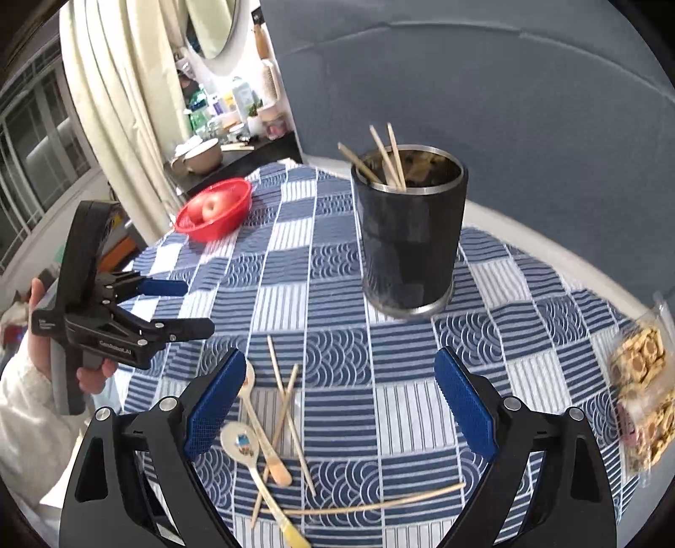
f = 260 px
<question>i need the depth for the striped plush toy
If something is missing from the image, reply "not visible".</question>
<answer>not visible</answer>
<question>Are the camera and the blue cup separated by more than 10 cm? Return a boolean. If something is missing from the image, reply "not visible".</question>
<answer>not visible</answer>
<question>Where in the image do you see a red basket, and how far from the camera (in centimetres)? If something is missing from the image, reply "not visible".</question>
<answer>(215,209), 41.8 cm</answer>
